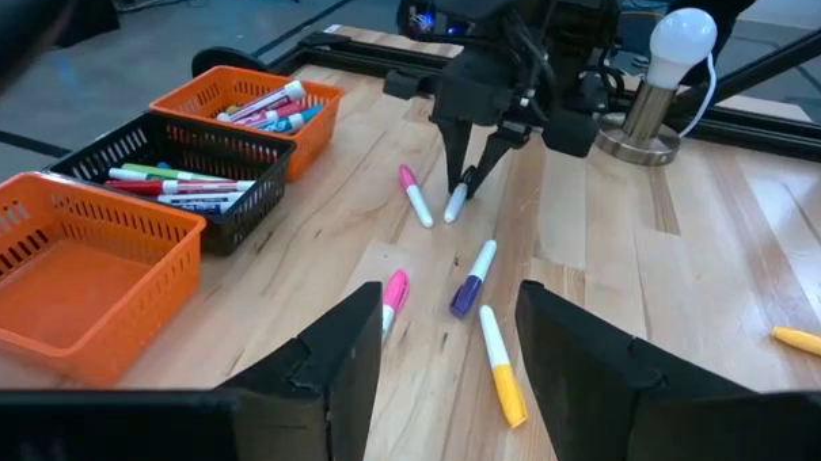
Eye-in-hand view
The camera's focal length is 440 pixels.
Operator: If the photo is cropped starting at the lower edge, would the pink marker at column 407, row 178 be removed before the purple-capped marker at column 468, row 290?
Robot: no
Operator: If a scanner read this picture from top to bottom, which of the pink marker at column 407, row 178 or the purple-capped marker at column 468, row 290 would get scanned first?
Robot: the pink marker
